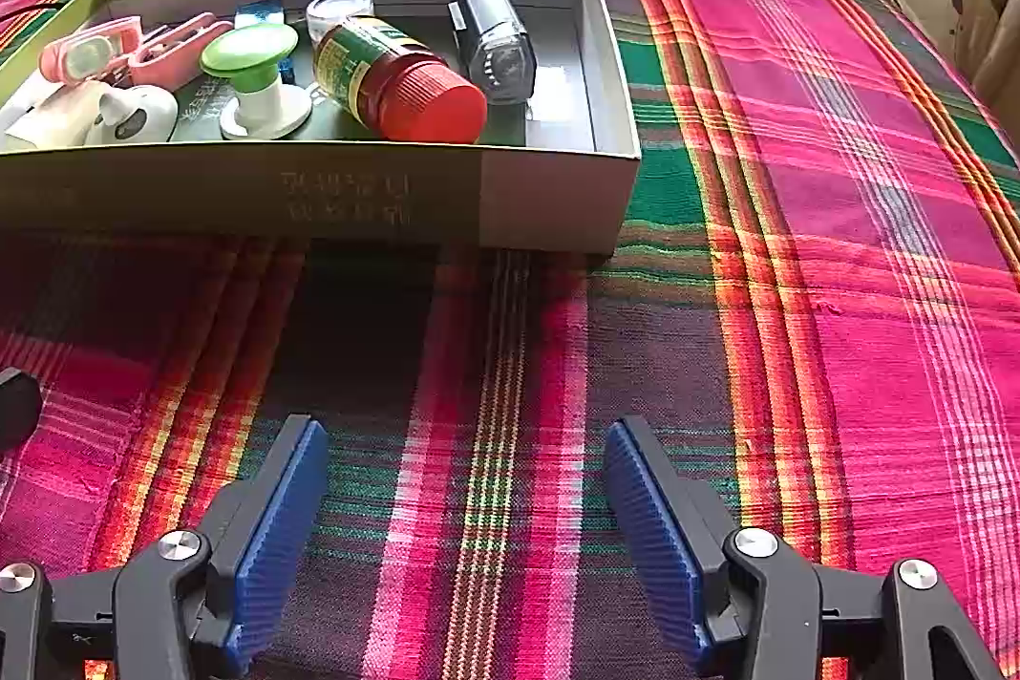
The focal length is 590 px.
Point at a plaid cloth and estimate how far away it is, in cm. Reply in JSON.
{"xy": [854, 318], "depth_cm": 14.3}
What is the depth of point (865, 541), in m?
0.105
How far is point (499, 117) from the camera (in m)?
0.193
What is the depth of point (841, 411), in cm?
12.6
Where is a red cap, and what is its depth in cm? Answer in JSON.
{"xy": [429, 103], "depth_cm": 15.6}
